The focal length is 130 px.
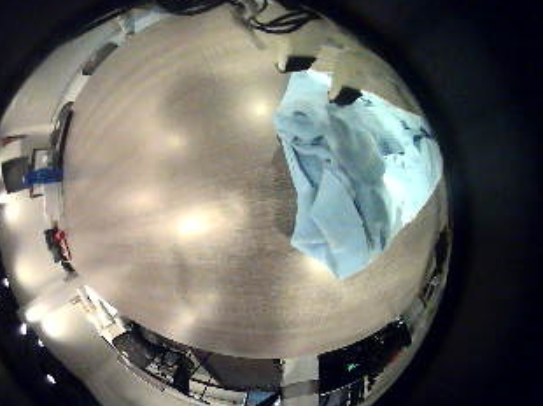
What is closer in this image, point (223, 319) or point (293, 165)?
point (293, 165)

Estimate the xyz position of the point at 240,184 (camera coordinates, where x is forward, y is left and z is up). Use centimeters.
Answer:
(12.7, 2.9, 1.8)

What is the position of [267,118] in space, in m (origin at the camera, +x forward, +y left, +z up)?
(0.125, -0.002, 0.085)

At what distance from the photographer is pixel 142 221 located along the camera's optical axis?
119mm

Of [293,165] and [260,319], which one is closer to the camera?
[293,165]

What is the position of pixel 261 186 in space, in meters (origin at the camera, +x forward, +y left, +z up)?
(0.128, 0.009, 0.016)

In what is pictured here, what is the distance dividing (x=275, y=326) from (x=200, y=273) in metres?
0.134

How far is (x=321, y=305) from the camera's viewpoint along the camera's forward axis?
5.66 inches

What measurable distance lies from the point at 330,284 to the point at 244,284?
0.104 m

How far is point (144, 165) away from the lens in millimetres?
115

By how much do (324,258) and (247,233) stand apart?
7.9 centimetres

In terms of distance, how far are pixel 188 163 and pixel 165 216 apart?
0.233ft

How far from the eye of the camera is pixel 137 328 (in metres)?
0.362

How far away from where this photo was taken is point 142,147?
11.3 cm

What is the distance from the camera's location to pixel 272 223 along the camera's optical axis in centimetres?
13.1

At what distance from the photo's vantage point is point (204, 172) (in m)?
0.123

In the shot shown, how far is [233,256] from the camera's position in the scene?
0.430 feet

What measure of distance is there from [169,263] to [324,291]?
0.208 meters

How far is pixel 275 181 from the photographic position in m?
0.129

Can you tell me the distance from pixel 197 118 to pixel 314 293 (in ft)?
0.798
